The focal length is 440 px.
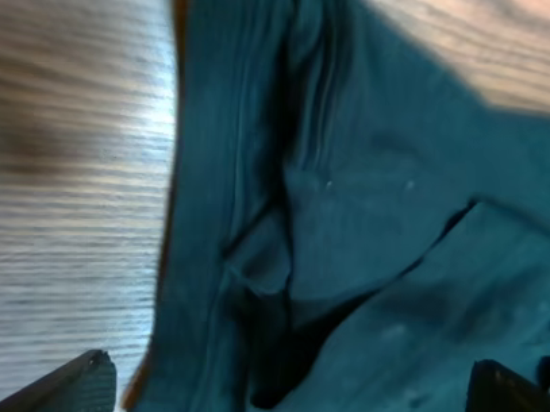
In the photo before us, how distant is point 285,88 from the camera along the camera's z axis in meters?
0.139

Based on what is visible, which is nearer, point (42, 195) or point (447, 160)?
point (42, 195)

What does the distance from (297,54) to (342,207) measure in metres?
0.052

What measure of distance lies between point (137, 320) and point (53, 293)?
0.093ft

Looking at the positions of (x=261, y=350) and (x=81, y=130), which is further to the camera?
(x=261, y=350)

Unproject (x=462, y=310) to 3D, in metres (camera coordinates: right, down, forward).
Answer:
(0.074, 0.041, 0.168)

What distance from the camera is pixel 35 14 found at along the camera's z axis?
4.67 inches

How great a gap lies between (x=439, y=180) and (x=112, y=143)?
116mm

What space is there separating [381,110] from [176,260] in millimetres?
84

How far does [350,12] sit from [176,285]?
0.339ft

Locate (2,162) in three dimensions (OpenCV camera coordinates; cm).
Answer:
(-7.7, -1.2, 12.7)

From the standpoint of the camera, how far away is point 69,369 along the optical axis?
3.19 inches

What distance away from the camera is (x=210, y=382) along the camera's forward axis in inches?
6.40

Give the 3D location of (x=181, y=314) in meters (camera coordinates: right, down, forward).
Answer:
(-0.032, 0.038, 0.154)

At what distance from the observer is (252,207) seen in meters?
0.145

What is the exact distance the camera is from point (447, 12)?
157mm

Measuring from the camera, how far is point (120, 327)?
15.3 centimetres

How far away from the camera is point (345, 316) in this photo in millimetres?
161

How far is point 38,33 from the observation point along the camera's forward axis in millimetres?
120

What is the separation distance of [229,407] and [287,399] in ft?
0.103

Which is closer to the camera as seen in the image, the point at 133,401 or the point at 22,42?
the point at 22,42

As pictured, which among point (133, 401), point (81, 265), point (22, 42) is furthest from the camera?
point (133, 401)

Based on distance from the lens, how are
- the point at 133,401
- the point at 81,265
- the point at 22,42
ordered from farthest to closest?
the point at 133,401 > the point at 81,265 > the point at 22,42
